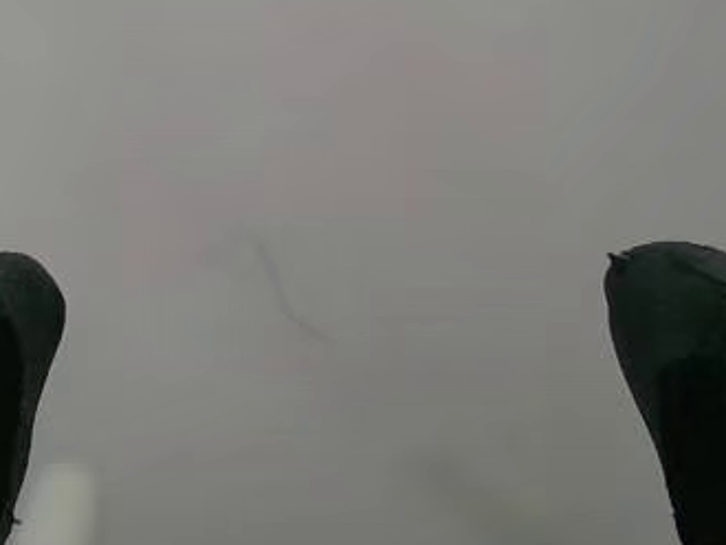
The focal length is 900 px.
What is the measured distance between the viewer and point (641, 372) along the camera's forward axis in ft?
0.325

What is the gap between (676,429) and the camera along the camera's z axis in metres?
0.092

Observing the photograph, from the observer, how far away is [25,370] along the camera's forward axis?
89 mm

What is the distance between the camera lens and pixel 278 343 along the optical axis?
500 millimetres

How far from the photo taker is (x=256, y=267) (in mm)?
476

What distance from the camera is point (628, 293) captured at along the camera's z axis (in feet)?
0.332

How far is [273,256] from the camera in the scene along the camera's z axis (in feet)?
1.556
